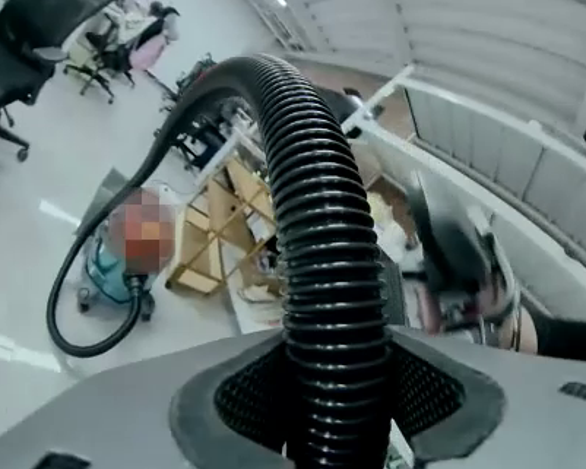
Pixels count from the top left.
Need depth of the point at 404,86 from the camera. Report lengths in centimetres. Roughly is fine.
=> 116 centimetres.
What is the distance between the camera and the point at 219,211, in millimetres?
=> 1374 millimetres.
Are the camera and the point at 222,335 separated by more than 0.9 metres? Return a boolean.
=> True
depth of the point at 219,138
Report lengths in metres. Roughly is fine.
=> 2.46 metres.
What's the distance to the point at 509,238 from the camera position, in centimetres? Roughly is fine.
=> 72 centimetres.
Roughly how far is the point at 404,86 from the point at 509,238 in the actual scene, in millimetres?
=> 1146 millimetres.
